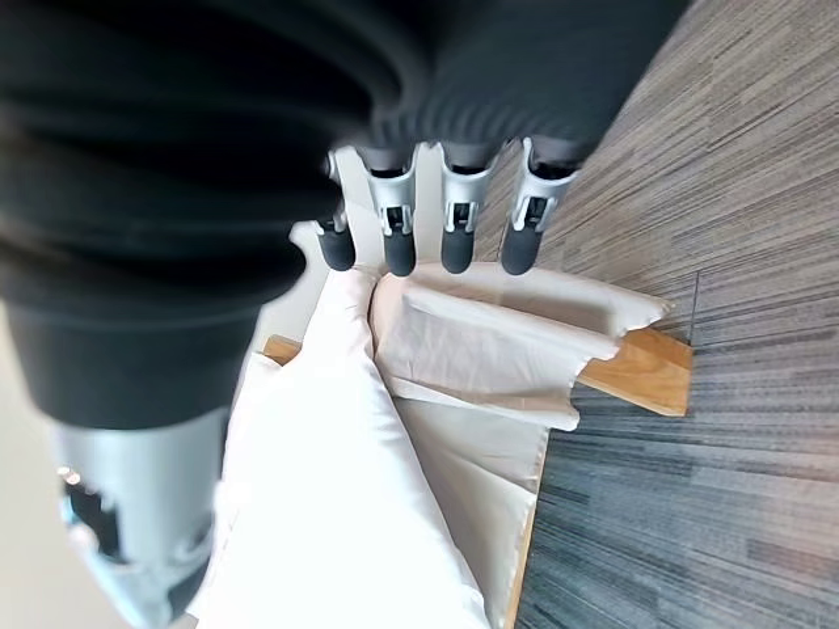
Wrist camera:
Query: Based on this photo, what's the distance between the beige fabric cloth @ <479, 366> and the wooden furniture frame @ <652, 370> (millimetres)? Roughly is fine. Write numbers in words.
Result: Two hundred ninety-five millimetres
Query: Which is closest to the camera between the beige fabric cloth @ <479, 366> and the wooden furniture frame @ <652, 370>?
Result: The beige fabric cloth
